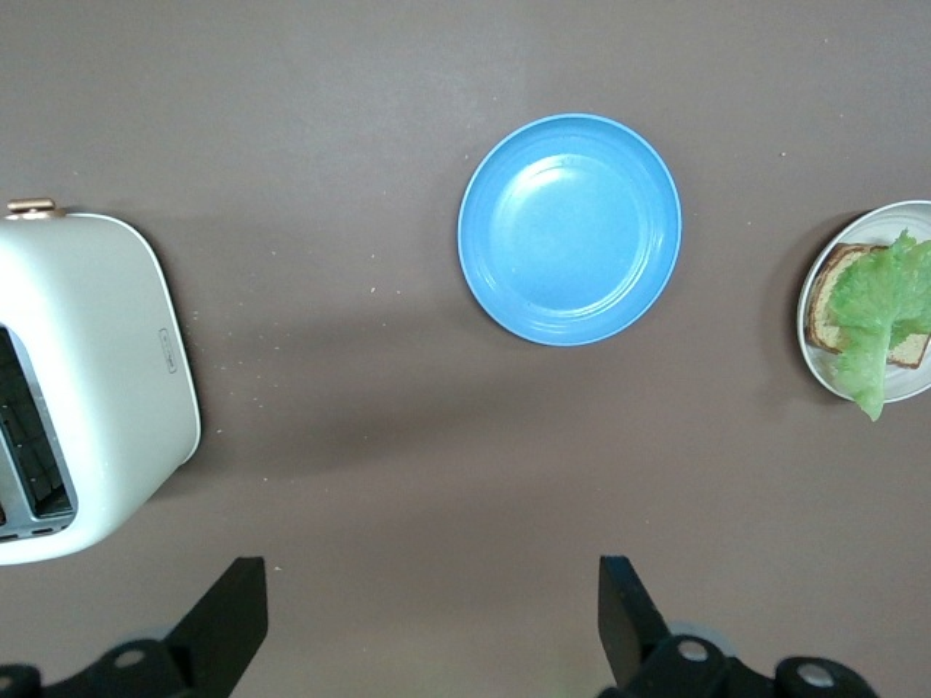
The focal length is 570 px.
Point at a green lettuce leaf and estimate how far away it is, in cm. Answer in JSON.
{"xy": [880, 297], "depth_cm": 50.5}
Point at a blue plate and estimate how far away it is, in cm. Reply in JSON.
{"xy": [570, 214], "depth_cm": 49.9}
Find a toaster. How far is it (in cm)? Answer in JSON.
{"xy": [98, 399], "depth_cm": 36.4}
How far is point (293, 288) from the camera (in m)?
0.501
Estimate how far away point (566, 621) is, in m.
0.621
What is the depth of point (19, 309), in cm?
33.0
